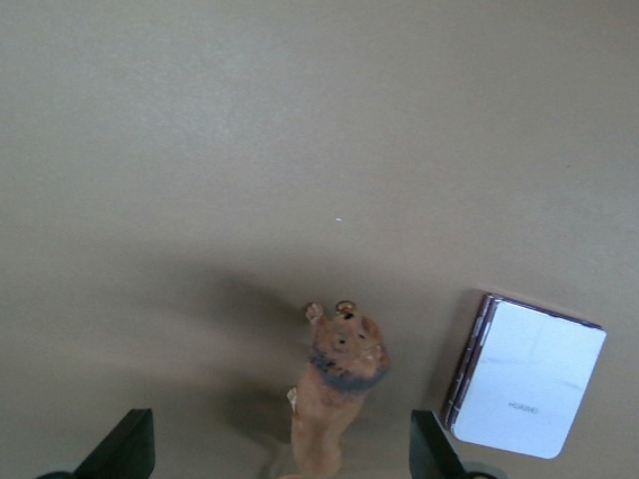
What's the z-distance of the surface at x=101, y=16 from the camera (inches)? 8.4 inches
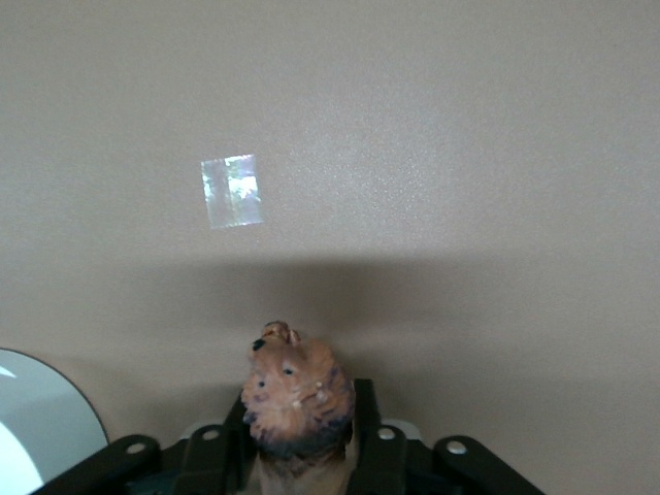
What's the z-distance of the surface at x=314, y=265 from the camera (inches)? 6.8 inches
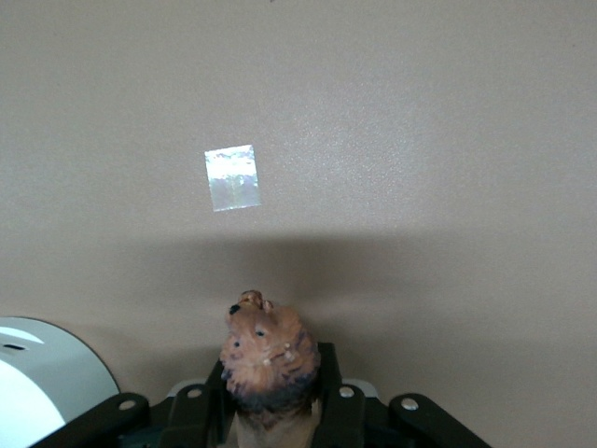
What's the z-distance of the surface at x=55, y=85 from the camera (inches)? 6.8 inches
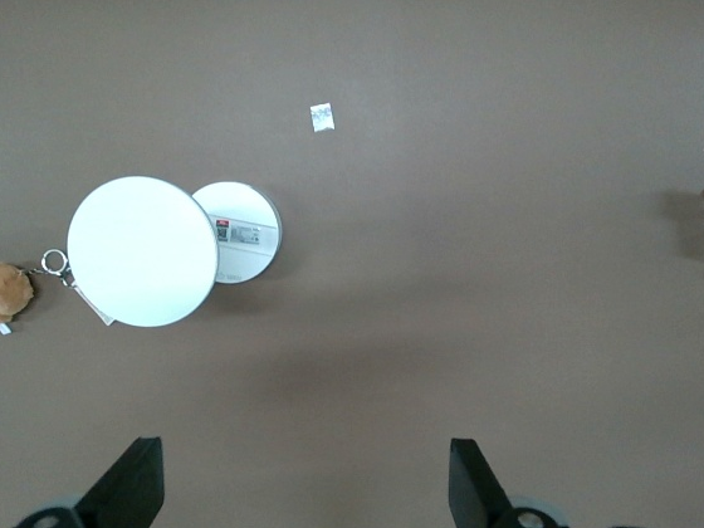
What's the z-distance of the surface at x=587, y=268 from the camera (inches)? 24.2 inches
